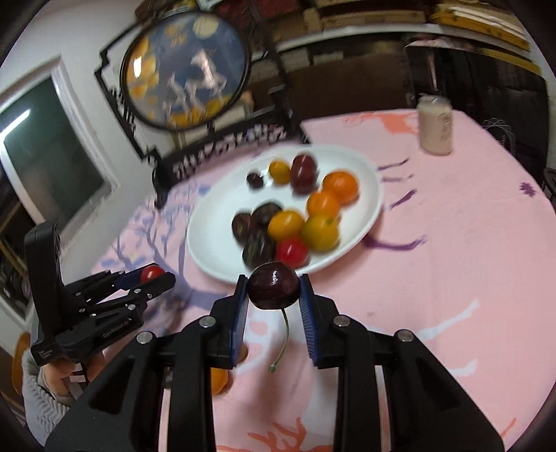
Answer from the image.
Q: is the point at x=390, y=210 more distant from the lens than the dark cherry located at x=274, y=285
A: yes
Q: How far is the dark cherry located at x=274, y=285 away from the point at x=390, y=210, in centimeters? Round it.
A: 18
Q: Give an estimate of the distance between the point at x=362, y=230 and the point at x=370, y=153. Use centimeters. Round it.
A: 21
Q: Calculate the distance from the point at x=146, y=148 to the point at x=447, y=206. Use centimeters. Round it.
A: 154
Q: How far away from the viewer does the point at x=268, y=273 sit, in centimeters? Round it.
A: 12
